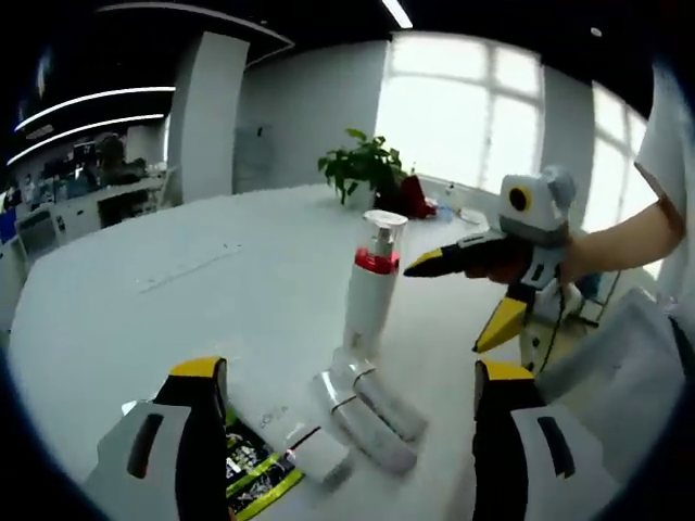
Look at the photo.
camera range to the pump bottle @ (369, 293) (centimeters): 21.6
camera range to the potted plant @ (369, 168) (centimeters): 86.2
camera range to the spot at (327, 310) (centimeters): 33.5
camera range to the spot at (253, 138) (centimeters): 295.3
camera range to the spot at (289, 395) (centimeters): 19.5
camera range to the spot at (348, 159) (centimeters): 88.0
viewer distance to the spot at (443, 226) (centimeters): 94.4
